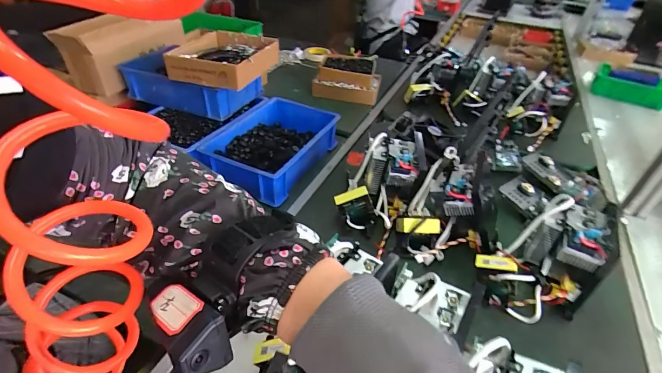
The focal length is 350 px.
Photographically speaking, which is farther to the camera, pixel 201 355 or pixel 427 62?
pixel 427 62

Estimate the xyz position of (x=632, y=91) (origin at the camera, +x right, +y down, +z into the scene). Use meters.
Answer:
(1.148, -0.361, 1.345)

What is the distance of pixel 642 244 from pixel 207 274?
0.877 meters

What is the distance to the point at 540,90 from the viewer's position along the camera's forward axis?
1033 millimetres

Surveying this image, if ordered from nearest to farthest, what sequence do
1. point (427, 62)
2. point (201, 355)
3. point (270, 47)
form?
point (201, 355)
point (270, 47)
point (427, 62)

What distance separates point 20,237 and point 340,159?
77.8cm

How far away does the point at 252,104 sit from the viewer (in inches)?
36.48

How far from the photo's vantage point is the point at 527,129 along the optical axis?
1.093 meters

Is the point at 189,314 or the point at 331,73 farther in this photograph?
the point at 331,73

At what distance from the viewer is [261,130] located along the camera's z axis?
2.925 feet

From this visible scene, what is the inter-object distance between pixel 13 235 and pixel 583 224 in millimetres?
677

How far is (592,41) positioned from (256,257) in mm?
2403

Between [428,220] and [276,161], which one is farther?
[276,161]

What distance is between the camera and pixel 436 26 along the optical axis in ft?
7.672

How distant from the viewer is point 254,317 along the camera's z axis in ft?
0.678

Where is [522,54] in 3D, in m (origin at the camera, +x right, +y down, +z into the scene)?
(1.144, -0.787, 2.105)

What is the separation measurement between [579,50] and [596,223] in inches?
75.70

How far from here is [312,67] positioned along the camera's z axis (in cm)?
148.3

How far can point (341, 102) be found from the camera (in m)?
1.192

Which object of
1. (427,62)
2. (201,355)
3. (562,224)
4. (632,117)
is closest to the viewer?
(201,355)

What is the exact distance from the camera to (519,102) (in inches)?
41.58

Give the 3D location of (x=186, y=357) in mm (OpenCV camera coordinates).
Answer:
(-75, 89, 184)

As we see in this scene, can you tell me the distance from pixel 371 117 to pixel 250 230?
3.073ft
